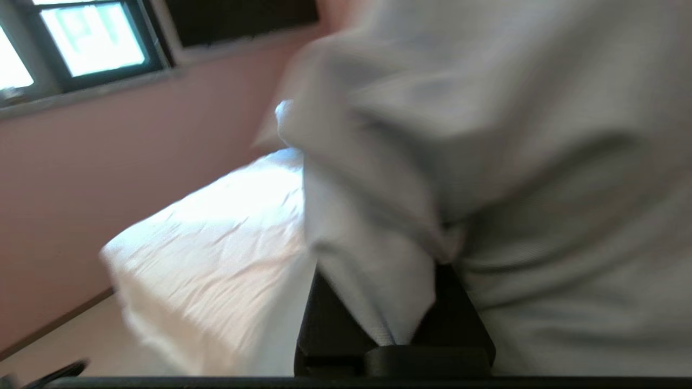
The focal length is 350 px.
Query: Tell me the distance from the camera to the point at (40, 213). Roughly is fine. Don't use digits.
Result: six feet
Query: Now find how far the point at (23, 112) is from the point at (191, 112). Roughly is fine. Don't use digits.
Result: three feet
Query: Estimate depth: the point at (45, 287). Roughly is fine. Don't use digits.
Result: six feet
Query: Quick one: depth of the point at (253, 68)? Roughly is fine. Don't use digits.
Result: eight feet
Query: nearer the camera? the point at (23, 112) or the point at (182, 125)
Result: the point at (23, 112)
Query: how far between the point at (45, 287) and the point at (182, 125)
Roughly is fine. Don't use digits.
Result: four feet
